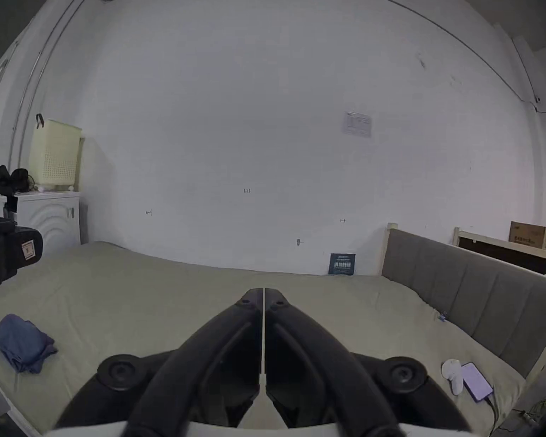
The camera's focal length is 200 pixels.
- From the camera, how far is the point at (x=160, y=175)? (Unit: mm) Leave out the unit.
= 1123
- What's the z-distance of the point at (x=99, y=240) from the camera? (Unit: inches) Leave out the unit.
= 45.2
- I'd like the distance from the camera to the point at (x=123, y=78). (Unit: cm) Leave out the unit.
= 99.2
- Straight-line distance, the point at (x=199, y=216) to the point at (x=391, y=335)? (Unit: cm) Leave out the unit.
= 113.8
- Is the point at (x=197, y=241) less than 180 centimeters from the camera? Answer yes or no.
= Yes
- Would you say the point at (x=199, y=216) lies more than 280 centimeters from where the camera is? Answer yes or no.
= No
